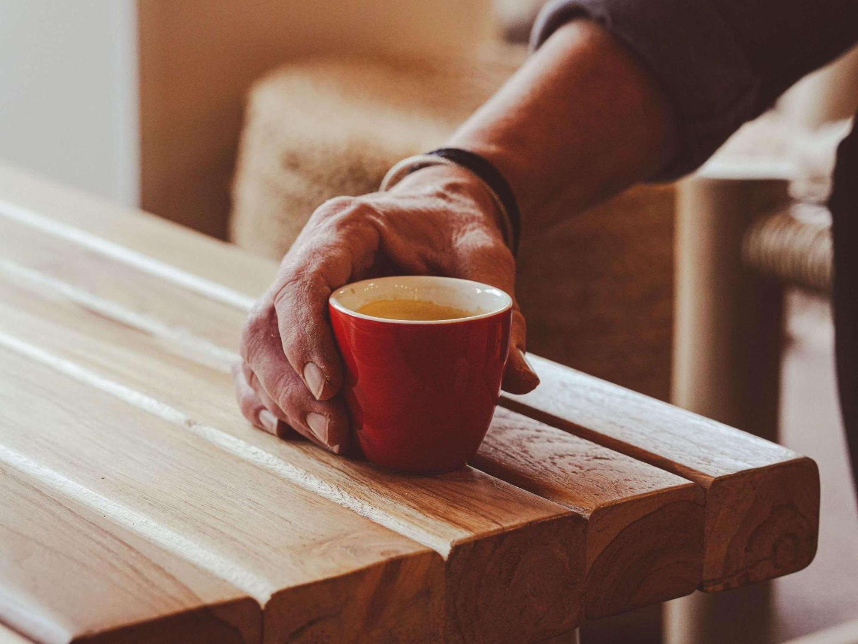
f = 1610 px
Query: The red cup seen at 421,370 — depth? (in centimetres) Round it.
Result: around 61 cm
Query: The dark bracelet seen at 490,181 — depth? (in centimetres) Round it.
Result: around 76 cm
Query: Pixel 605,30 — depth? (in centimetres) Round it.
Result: around 82 cm
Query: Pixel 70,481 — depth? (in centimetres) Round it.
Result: around 60 cm
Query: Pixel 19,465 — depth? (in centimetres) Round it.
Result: around 61 cm
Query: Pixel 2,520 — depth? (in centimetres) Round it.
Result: around 57 cm
